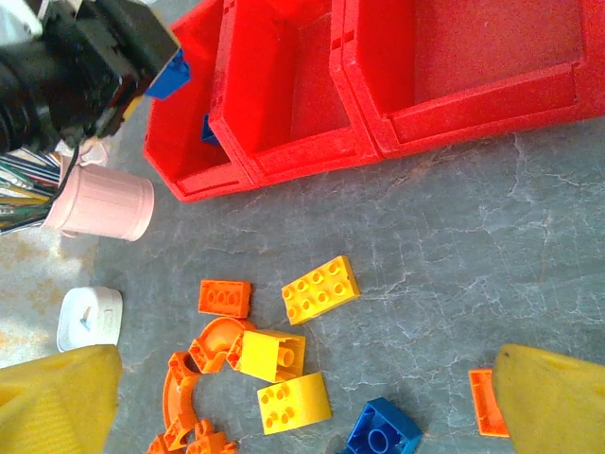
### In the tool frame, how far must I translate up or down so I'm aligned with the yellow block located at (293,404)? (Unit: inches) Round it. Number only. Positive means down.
6

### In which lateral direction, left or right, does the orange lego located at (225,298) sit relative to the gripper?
left

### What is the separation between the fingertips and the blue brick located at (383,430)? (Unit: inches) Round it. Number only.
6

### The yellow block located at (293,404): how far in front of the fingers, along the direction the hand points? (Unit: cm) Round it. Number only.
11

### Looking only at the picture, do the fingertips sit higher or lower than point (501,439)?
Higher.

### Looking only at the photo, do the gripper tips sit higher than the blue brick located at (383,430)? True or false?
True.

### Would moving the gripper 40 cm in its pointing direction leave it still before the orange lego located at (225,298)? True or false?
False.

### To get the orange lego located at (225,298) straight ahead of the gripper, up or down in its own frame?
down

